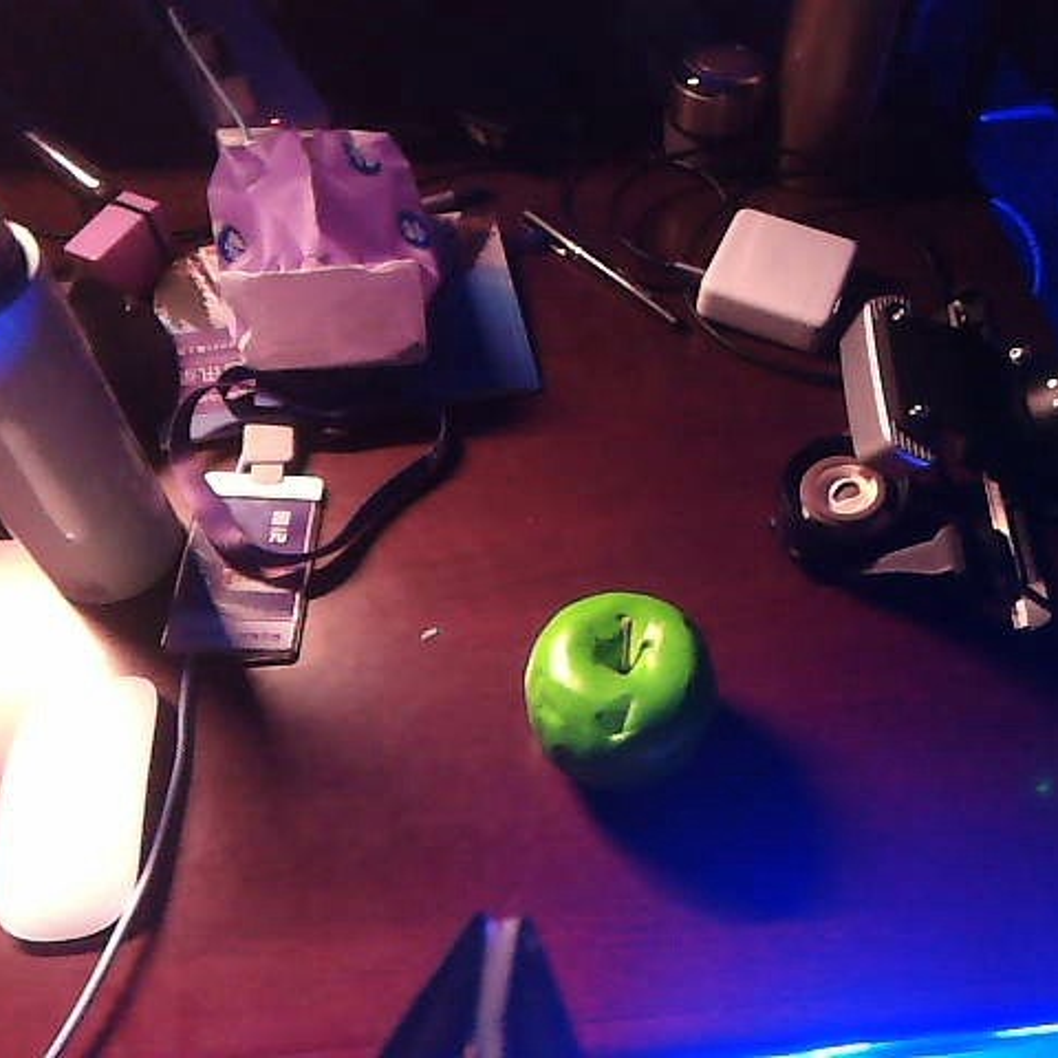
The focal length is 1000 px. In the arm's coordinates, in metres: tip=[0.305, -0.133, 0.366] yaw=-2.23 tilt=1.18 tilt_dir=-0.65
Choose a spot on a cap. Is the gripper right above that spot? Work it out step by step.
Cap: at (843, 497)
Going straight down, the gripper lands: below the picture
Error right in the picture ≈ 0.119 m
Error up in the picture ≈ 0.290 m
Picture right, in the arm's axes = (cos(yaw), sin(yaw)) = (cos(-2.23), sin(-2.23)) = (-0.612, -0.790)
Picture up, in the arm's axes = (-sin(yaw), cos(yaw)) = (0.790, -0.612)
Move = error right · picture right + error up · picture up = 0.119 · (-0.612, -0.790) + 0.290 · (0.790, -0.612) = (0.156, -0.271) m
New position = tip + move = (0.305, -0.133) + (0.156, -0.271) = (0.461, -0.404) m
Distance to move = √(0.156² + (-0.271)²) = 0.313 m
Lined up (within 0.02 m)? 0.313 ≥ 0.02, so no
